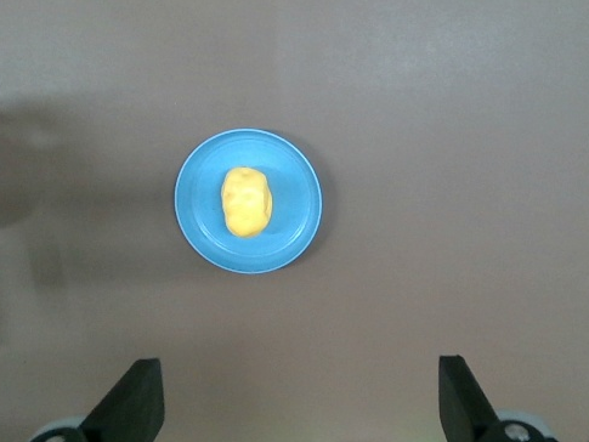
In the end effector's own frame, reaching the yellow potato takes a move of 3.6 inches to the left, 0.1 inches up and 17.1 inches forward.
